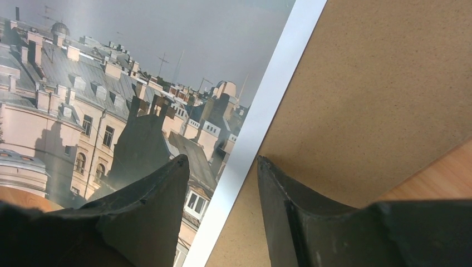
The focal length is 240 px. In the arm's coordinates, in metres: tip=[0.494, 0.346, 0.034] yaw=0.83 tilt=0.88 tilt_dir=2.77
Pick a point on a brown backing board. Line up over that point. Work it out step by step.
Brown backing board: pixel (379, 83)
Where the gripper would land: (229, 159)
Error right in the image ~ 0.083 m
Error up in the image ~ 0.044 m
Image right, in the arm's axes = (cos(yaw), sin(yaw)) = (cos(0.83), sin(0.83)) = (0.675, 0.738)
Image up, in the arm's axes = (-sin(yaw), cos(yaw)) = (-0.738, 0.675)
Move = error right * image right + error up * image up = 0.083 * (0.675, 0.738) + 0.044 * (-0.738, 0.675) = (0.024, 0.091) m
Goal = tip + move = (0.494, 0.346) + (0.024, 0.091) = (0.518, 0.437) m
Length of the move = sqrt(0.024**2 + 0.091**2) = 0.094 m
Already lined up (within 0.02 m)? 0.094 >= 0.02, so no
